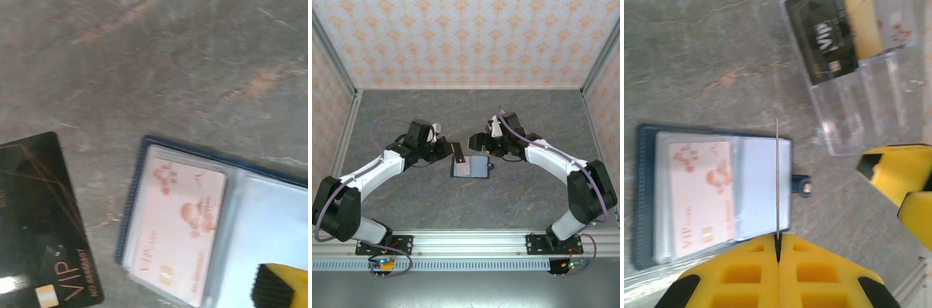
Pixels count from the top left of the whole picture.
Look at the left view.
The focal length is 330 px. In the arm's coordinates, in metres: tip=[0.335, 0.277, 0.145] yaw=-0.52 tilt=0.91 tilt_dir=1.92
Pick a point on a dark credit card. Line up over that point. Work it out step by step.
Dark credit card: pixel (22, 225)
Going straight down, the gripper lands at: (269, 233)
Error right in the image ≈ -0.069 m
Error up in the image ≈ 0.008 m
Image right, in the arm's axes = (cos(yaw), sin(yaw)) = (cos(-0.52), sin(-0.52)) = (0.868, -0.497)
Image up, in the arm's axes = (-sin(yaw), cos(yaw)) = (0.497, 0.868)
Move = error right × image right + error up × image up = -0.069 × (0.868, -0.497) + 0.008 × (0.497, 0.868) = (-0.056, 0.041) m
Goal = tip + move = (0.335, 0.277) + (-0.056, 0.041) = (0.279, 0.318) m
Distance to move = √((-0.056)² + 0.041²) = 0.069 m
Already lined up (within 0.02 m)? 0.069 ≥ 0.02, so no
